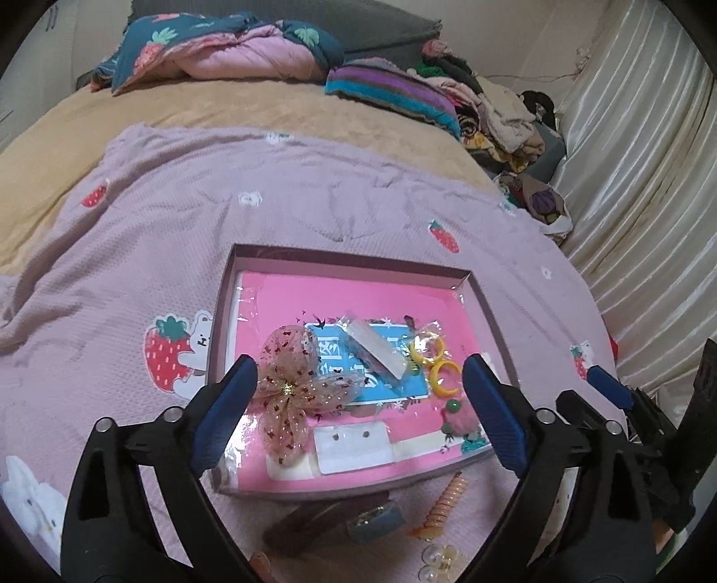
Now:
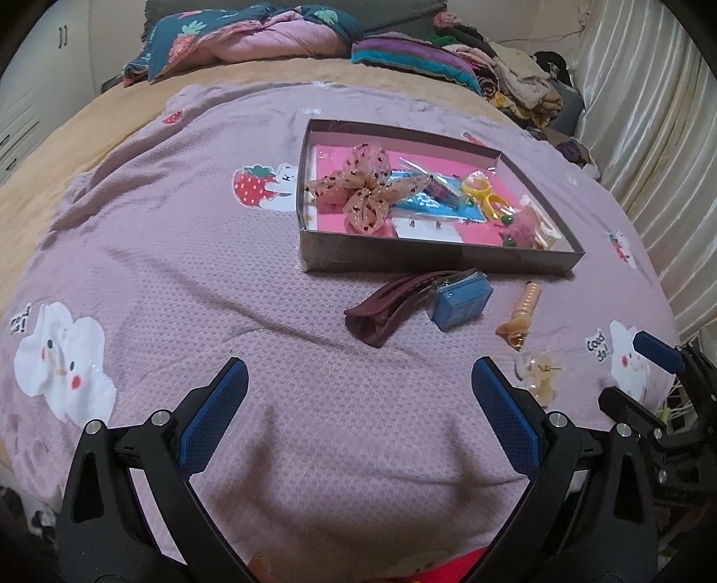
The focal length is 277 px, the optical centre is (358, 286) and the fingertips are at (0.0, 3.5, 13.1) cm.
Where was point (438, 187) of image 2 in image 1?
[378, 363]
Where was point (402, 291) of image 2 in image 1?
[315, 523]
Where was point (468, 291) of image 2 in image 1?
[383, 520]
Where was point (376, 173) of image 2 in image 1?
[299, 371]
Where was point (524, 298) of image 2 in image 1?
[446, 499]
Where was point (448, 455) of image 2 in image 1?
out of view
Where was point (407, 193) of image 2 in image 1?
[332, 406]
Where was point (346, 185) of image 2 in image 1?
[262, 394]
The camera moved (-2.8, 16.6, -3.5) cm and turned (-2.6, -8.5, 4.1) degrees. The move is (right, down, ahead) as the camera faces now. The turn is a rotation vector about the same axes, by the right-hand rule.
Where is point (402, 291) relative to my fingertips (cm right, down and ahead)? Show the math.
Match in image 1: (315, 523)
Lens distortion: too large to triangulate
Depth by eye ≈ 18.1 cm
Right of the camera = (x - centre x) · depth / focal length = (402 - 358) · 18.1 / 277 = 2.9 cm
Down from the camera = (y - centre y) · depth / focal length = (291 - 286) · 18.1 / 277 = 0.3 cm
Offset = (right, down, depth) - fingertips = (2.9, 0.3, 18.1) - (0.0, 3.5, 13.1) = (2.9, -3.2, 5.0) cm
Would the fingertips close on that exact spot? no
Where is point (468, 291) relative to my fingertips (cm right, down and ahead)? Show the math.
Match in image 1: (383, 520)
Lens distortion: too large to triangulate
Depth by eye ≈ 18.3 cm
Right of the camera ≈ 7.8 cm
Down from the camera ≈ 0.4 cm
Offset = (right, down, depth) - fingertips = (7.8, 0.4, 18.3) - (0.0, 3.5, 13.1) = (7.8, -3.1, 5.2) cm
Would the fingertips close on that exact spot? no
